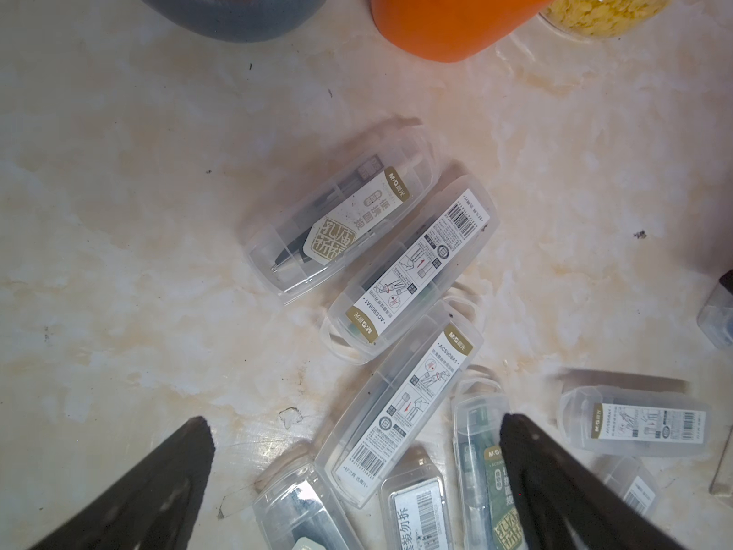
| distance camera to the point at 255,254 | 7 inches |
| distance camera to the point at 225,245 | 7 inches |
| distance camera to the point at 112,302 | 7 inches |
